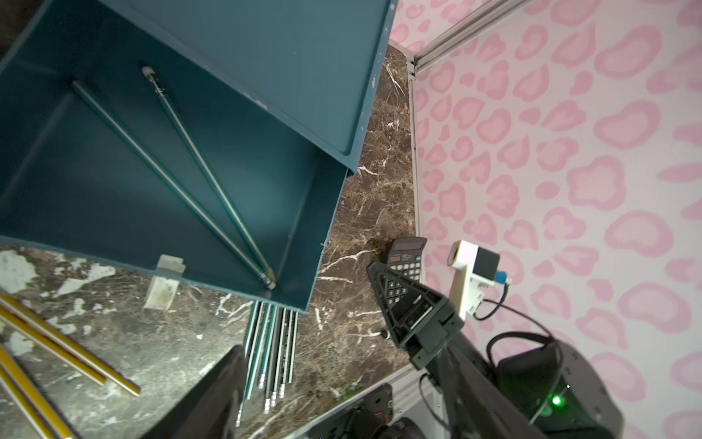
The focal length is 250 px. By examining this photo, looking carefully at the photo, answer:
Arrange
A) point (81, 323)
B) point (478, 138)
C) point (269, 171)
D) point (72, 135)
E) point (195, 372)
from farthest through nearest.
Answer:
point (478, 138) → point (195, 372) → point (81, 323) → point (269, 171) → point (72, 135)

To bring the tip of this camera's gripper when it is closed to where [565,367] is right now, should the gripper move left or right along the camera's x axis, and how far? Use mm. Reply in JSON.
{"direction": "right", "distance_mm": 184}

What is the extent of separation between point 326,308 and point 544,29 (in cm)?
66.5

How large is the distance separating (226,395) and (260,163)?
0.18 meters

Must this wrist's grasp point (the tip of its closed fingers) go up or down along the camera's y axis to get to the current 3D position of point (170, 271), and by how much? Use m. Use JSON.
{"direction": "up", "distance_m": 0.021}

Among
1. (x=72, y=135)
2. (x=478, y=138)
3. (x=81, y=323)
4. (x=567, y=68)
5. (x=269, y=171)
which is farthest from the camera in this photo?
(x=478, y=138)

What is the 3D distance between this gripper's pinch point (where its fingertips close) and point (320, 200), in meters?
0.15

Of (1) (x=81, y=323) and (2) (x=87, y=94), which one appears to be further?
(1) (x=81, y=323)

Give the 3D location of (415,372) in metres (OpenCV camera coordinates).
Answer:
(0.172, 0.338, 0.582)

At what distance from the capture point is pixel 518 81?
52.6 cm

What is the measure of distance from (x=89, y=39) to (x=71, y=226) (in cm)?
11.2

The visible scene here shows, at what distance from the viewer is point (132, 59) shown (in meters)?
0.17

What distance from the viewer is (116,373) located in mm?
270

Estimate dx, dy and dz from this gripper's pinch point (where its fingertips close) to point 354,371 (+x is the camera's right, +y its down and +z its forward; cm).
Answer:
(2.3, 22.2, 37.9)

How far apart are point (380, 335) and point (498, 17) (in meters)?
0.69

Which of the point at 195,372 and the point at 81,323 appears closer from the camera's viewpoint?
the point at 81,323

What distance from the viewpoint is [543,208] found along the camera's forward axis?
500mm

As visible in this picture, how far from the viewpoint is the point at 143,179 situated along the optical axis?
178mm

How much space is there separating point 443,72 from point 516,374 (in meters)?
0.66

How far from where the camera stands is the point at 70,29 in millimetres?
134

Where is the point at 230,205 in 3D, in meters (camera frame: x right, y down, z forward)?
(-0.094, -0.011, 0.206)

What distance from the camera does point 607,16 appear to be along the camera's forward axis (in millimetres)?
423

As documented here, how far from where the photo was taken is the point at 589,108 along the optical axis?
444mm

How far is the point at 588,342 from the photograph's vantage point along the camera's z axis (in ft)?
1.50

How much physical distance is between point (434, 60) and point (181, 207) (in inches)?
28.30

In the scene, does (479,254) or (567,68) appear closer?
(479,254)

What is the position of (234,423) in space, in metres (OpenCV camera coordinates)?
(-0.036, 0.064, 0.082)
